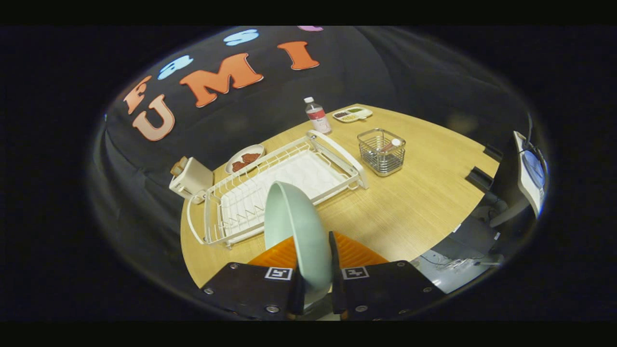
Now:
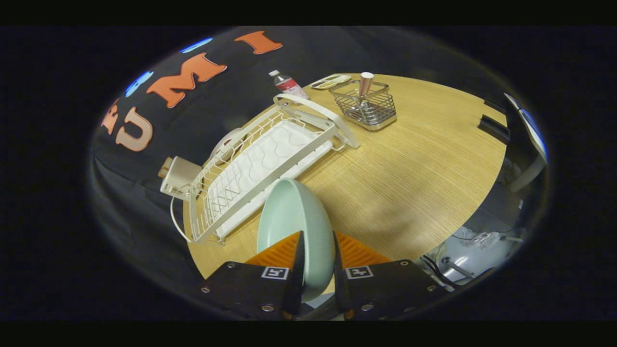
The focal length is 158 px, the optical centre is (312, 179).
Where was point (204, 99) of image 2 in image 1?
[232, 106]
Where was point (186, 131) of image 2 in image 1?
[207, 133]
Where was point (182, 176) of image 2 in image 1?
[197, 180]
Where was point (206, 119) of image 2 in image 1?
[229, 127]
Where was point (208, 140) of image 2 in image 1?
[224, 148]
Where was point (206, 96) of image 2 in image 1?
[235, 104]
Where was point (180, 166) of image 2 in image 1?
[195, 168]
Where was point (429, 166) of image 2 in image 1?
[416, 209]
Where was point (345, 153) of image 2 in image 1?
[356, 191]
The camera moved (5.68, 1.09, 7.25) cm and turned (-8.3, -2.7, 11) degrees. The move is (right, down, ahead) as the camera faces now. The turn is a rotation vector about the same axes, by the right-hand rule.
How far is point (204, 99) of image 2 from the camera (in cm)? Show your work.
In image 1: (232, 106)
Lens distortion: too large to triangulate
Depth by eye ≈ 48.4 cm
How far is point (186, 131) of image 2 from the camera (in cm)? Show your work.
In image 1: (207, 133)
Lens distortion: too large to triangulate
Depth by eye ≈ 54.2 cm
